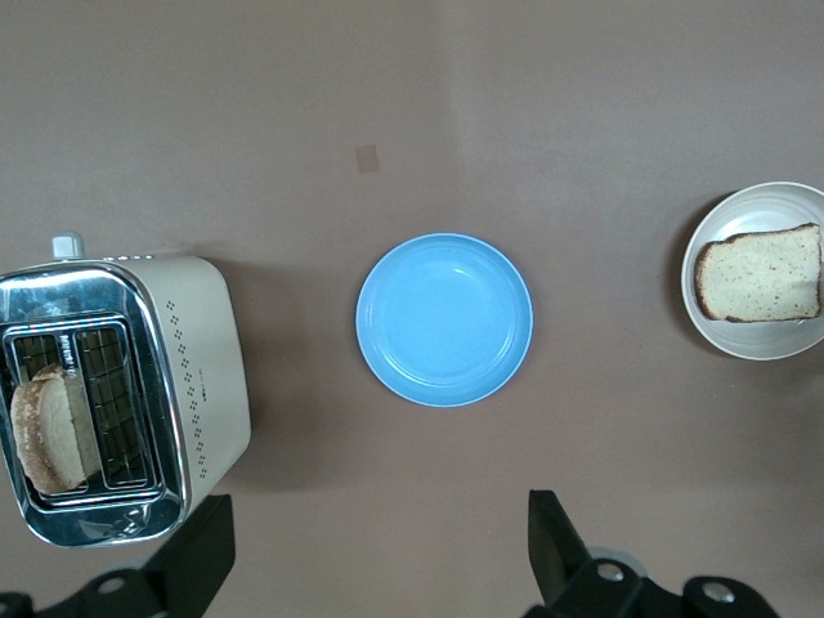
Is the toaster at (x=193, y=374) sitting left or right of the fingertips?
Left
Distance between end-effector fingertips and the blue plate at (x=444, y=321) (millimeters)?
420 millimeters
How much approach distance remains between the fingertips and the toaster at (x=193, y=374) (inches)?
12 inches
